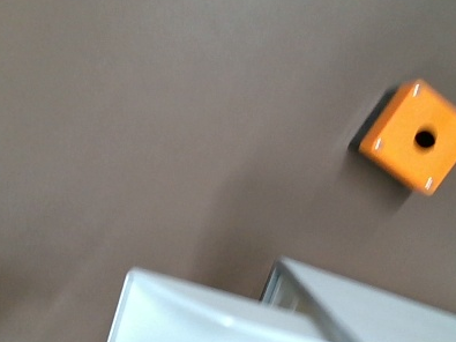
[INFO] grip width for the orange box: 0.083 metres
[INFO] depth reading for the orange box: 0.412 metres
